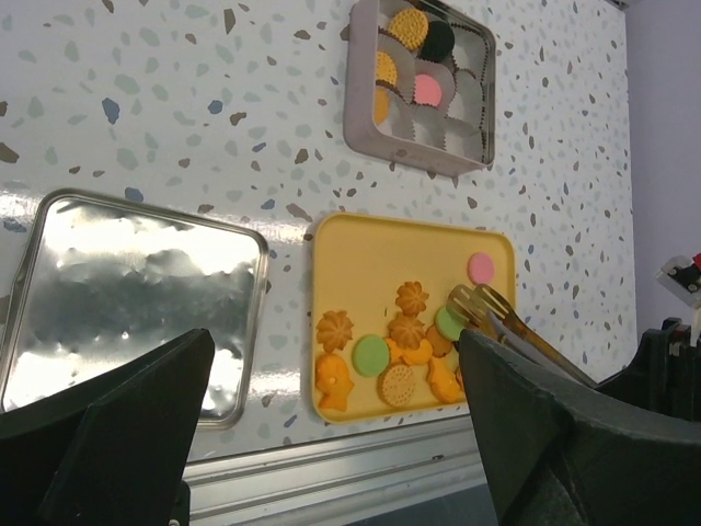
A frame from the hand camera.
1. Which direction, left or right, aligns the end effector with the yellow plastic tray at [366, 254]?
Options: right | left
right
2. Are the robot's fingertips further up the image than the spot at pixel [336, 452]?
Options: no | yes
yes
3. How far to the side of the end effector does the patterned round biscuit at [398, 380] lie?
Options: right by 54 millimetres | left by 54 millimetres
right by 54 millimetres
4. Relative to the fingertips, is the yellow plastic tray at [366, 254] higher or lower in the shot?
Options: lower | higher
higher
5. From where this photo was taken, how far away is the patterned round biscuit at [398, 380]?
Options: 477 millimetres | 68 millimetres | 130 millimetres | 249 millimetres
477 millimetres
